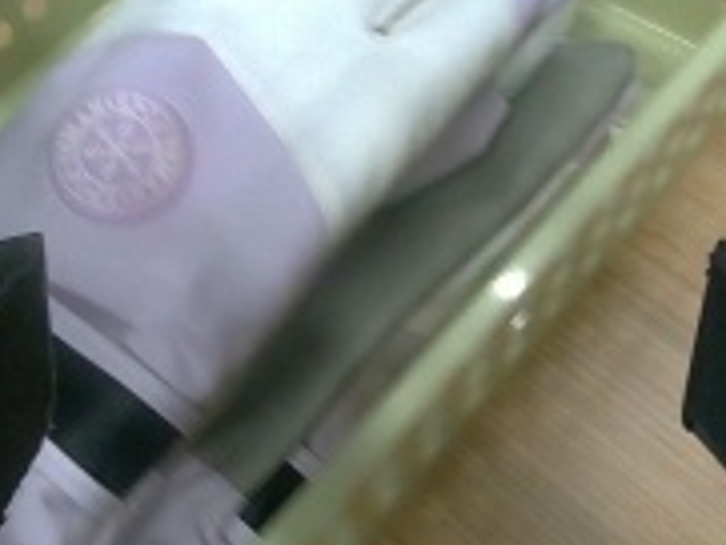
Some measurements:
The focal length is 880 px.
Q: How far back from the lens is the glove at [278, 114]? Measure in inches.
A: 7.3 in
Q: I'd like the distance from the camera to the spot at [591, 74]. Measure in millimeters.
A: 230 mm
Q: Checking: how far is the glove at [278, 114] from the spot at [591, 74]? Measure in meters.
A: 0.091 m
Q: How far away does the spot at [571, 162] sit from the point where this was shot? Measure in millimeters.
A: 225 mm
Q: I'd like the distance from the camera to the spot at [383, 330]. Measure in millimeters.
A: 204 mm
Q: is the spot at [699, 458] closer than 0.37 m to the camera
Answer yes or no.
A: Yes
